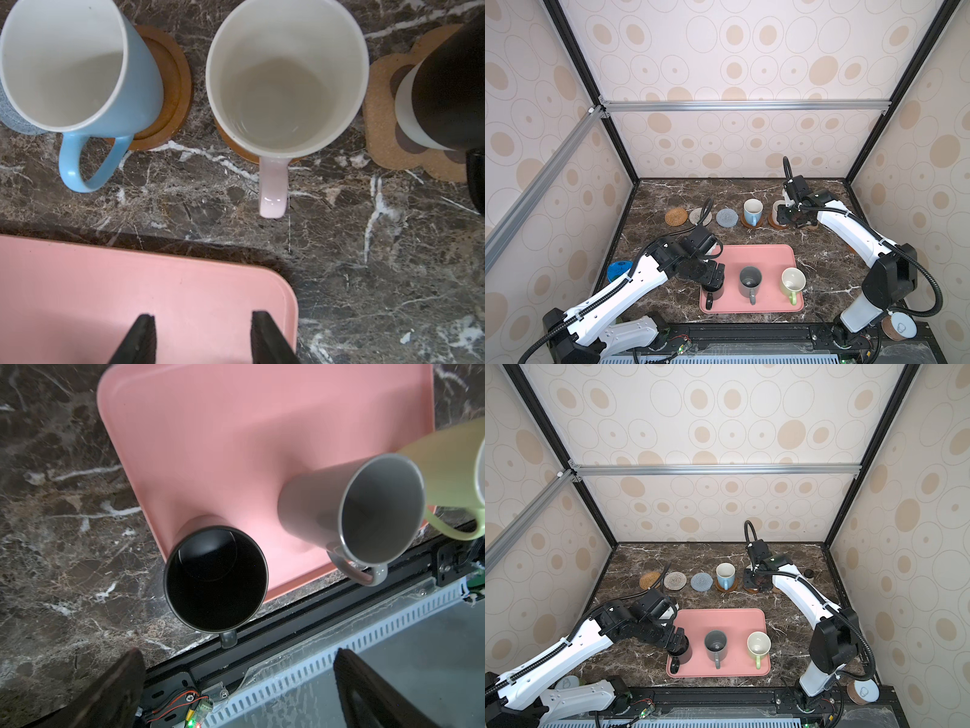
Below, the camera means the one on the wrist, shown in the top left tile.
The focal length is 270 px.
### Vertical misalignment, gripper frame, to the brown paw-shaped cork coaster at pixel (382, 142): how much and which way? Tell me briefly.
Approximately 0.5 cm up.

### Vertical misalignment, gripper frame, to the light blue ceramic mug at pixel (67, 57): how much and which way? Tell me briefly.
Approximately 6.8 cm up.

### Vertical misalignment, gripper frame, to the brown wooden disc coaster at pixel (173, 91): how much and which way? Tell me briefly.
Approximately 3.6 cm up.

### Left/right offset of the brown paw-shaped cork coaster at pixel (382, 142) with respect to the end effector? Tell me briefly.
15.2 cm to the right, more or less.

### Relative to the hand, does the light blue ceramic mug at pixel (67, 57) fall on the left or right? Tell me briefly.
From what I can see, left.

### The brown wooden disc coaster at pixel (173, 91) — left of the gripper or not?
yes

